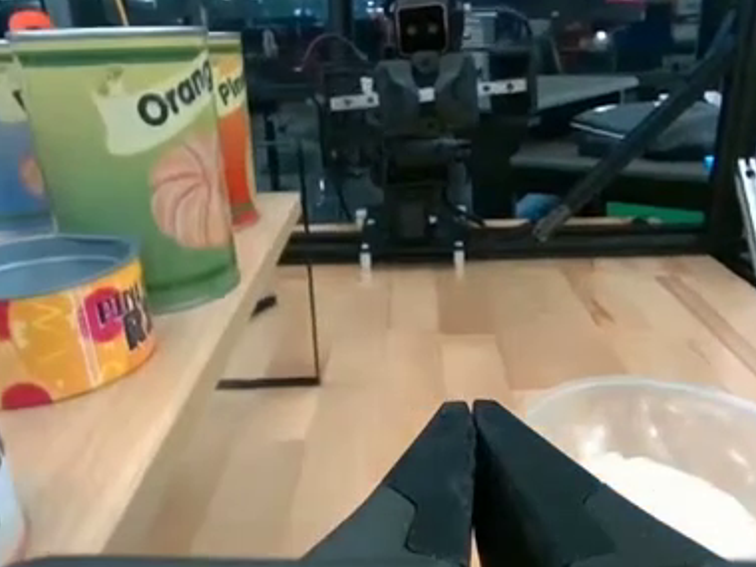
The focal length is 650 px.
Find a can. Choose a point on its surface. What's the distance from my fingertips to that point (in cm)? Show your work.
Where the fingertips would meet: at (465, 426), depth ≈ 11.0 cm
Can: at (118, 80), depth ≈ 20.9 cm
Forward = object depth - fingertip depth = 20.9 - 11.0 = 9.9 cm
Right of the fingertips ≈ -10.4 cm
Down from the fingertips ≈ -9.5 cm
Total distance = sqrt(forward^2 + right^2 + down^2) = sqrt(9.9^2 + (-10.4)^2 + (-9.5)^2) = 17.2 cm
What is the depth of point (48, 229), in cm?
35.4
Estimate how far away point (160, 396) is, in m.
0.180
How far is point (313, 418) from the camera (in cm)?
44.4
